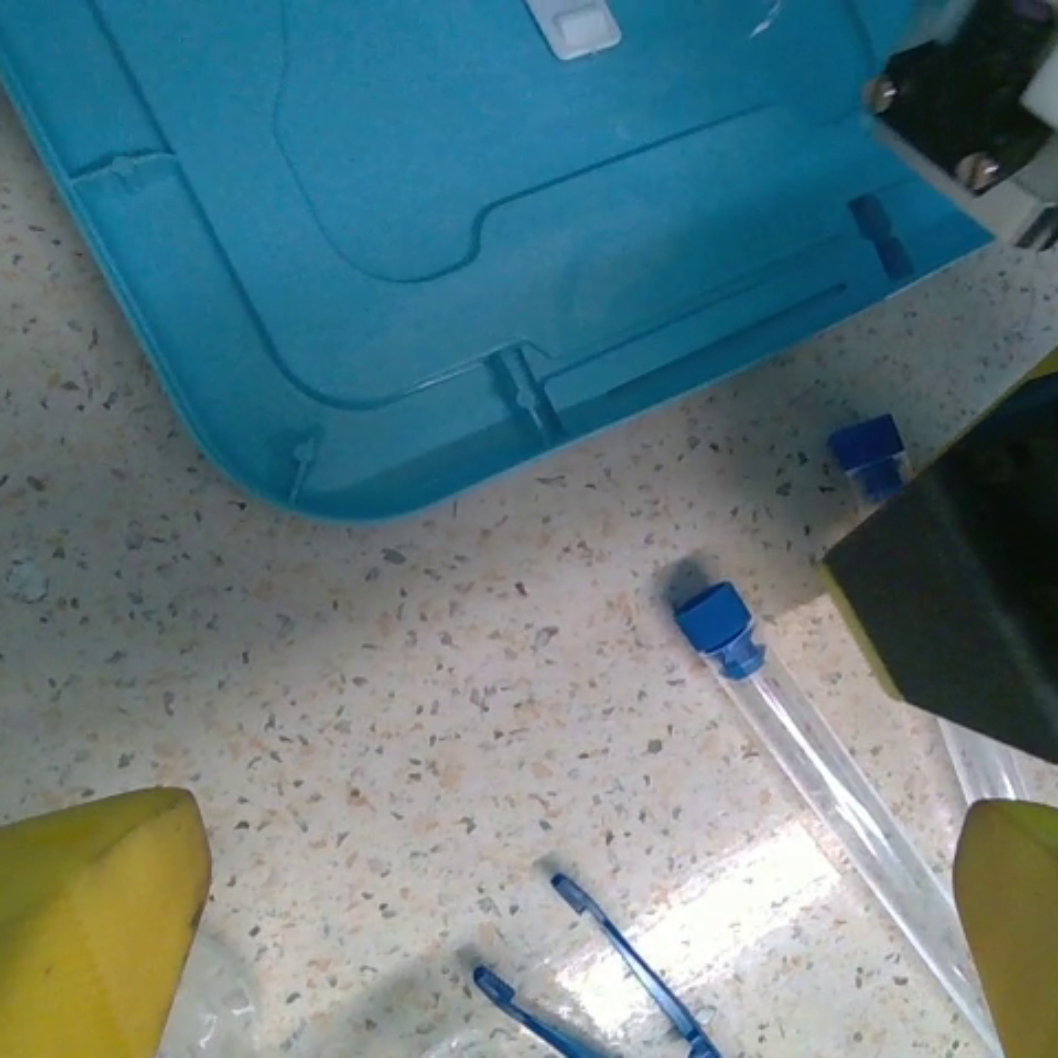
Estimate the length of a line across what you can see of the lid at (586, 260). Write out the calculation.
Real size: about 20.1 cm
Endpoints: (100, 260), (948, 260)
Apparent size = 948 - 100 = 848 px
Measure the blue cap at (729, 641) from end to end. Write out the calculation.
Real size: about 2.1 cm
Endpoints: (699, 595), (750, 672)
Apparent size = sqrt((750 - 699)^2 + (672 - 595)^2) = 92 px
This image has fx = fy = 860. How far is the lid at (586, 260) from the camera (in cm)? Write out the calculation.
Depth = focal length * real size / apparent size = 860 * 20.1 / 848 = 20.4 cm
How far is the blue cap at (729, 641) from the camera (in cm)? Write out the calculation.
Depth = focal length * real size / apparent size = 860 * 2.1 / 92 = 19.6 cm
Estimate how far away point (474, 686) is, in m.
0.191
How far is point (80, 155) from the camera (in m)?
0.175
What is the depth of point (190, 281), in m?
0.179
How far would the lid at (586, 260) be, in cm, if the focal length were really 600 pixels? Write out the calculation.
Depth = focal length * real size / apparent size = 600 * 20.1 / 848 = 14.2 cm
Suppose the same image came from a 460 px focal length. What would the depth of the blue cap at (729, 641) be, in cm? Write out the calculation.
Depth = focal length * real size / apparent size = 460 * 2.1 / 92 = 10.5 cm
